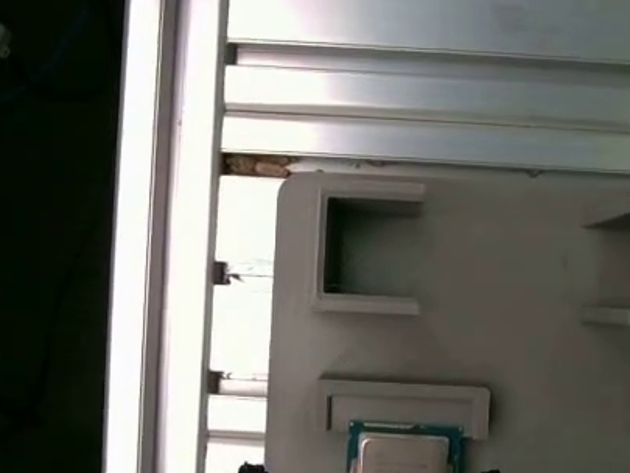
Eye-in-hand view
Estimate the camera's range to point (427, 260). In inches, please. 8.5 in.
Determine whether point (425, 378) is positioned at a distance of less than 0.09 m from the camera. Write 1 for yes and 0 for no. 0
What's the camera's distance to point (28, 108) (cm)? 110.9 cm.
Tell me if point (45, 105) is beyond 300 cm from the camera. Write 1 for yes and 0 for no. 0
